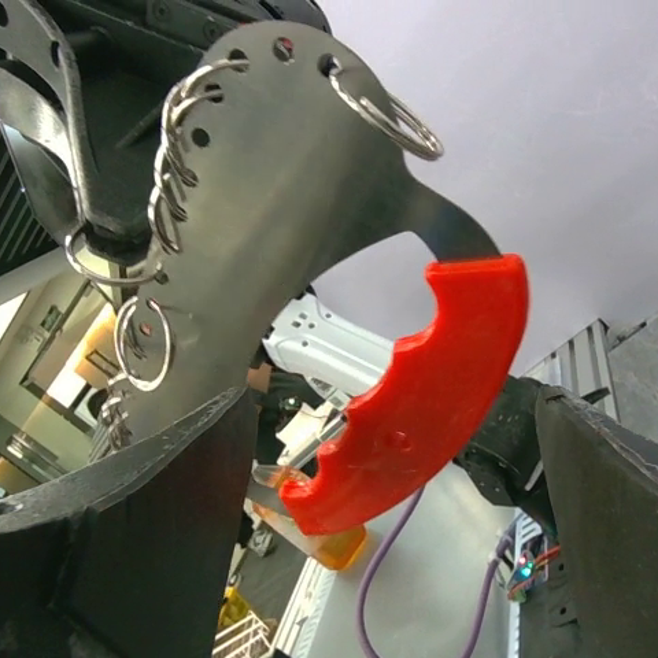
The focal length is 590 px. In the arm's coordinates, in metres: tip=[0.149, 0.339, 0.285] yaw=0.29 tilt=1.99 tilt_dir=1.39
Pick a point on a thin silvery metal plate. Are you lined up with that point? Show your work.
Thin silvery metal plate: pixel (305, 192)
Where the gripper would land, going straight down: (395, 397)
Error right in the picture: about 0.021 m (as if seen from straight overhead; perspective puts the point's pixel left of the landing spot)
Error up in the picture: about 0.000 m
Picture right, in the arm's axes = (cos(yaw), sin(yaw)) = (cos(0.29), sin(0.29)) = (0.958, 0.286)
Picture up, in the arm's axes = (-sin(yaw), cos(yaw)) = (-0.286, 0.958)
Move = error right * picture right + error up * picture up = 0.021 * (0.958, 0.286) + 0.000 * (-0.286, 0.958) = (0.020, 0.006) m
Goal = tip + move = (0.149, 0.339) + (0.020, 0.006) = (0.169, 0.345) m
Distance to move = sqrt(0.020^2 + 0.006^2) = 0.021 m
Lined up (within 0.02 m)? 0.021 >= 0.02, so no
